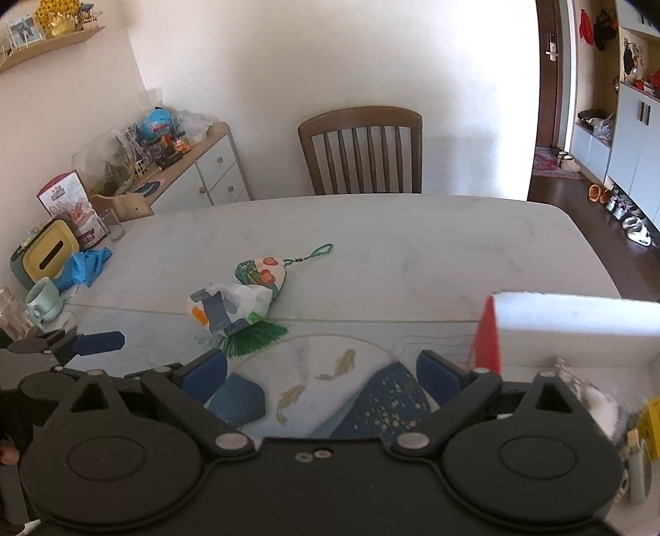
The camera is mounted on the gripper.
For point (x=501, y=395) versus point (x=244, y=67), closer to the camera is point (x=501, y=395).
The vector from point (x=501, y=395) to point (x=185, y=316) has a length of 44 cm.
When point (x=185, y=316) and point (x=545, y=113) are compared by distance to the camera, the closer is point (x=185, y=316).
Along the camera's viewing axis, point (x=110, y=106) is 84 cm out.
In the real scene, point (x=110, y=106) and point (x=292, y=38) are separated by 75 cm, point to point.
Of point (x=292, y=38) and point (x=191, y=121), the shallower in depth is point (x=292, y=38).
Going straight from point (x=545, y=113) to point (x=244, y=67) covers 272 cm.
